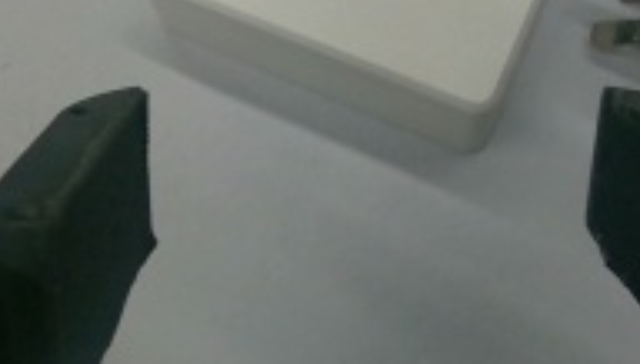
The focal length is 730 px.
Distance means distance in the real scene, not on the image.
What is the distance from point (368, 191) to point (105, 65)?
7.5 cm

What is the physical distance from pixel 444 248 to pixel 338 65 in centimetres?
4.6

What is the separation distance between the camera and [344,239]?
16.3 cm

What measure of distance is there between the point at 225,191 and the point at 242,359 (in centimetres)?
3.7

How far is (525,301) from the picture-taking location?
0.508ft

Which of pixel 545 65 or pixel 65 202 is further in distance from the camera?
pixel 545 65

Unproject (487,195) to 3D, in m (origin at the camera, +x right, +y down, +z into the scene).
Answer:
(0.037, 0.003, 0.162)

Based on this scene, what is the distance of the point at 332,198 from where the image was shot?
165 millimetres

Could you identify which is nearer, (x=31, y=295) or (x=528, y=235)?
(x=31, y=295)

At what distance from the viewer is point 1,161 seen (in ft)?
0.580

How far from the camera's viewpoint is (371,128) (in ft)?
0.554

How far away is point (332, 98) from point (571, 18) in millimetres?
61

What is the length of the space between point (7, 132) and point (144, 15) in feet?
0.148

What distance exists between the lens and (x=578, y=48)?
0.555 feet

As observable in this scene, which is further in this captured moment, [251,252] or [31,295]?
[251,252]

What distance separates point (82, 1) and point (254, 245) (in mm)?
82

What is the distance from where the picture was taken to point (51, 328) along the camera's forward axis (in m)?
0.070

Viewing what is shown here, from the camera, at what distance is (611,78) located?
0.546ft

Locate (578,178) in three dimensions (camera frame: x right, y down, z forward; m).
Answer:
(0.057, -0.001, 0.161)

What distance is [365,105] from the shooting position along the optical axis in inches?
6.47

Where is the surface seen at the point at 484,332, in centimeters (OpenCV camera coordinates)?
(3.4, 3.0, 15.4)
